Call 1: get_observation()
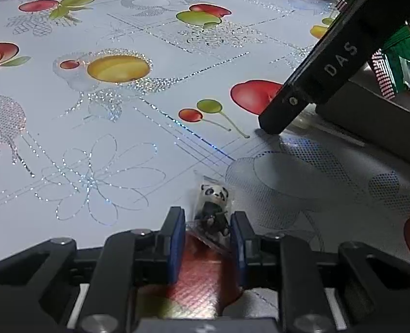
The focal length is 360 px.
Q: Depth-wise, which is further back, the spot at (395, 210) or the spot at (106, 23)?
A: spot at (106, 23)
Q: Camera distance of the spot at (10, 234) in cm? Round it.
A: 16
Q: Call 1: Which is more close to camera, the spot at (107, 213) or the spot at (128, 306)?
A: spot at (128, 306)
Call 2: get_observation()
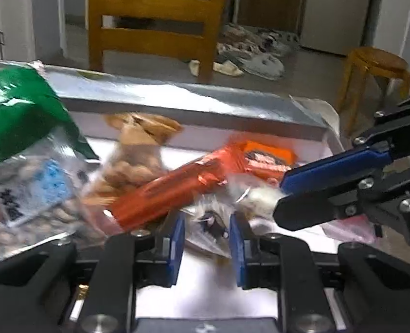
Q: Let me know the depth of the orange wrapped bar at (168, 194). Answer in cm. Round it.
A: 21
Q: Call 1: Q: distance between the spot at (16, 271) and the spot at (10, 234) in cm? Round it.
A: 9
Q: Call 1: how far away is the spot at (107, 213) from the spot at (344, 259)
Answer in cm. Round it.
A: 12
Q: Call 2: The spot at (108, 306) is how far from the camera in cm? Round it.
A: 7
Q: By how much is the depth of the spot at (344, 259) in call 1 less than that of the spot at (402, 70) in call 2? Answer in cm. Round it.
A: 153
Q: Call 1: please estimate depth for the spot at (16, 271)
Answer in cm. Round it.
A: 8
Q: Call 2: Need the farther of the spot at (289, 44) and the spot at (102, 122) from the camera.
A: spot at (289, 44)
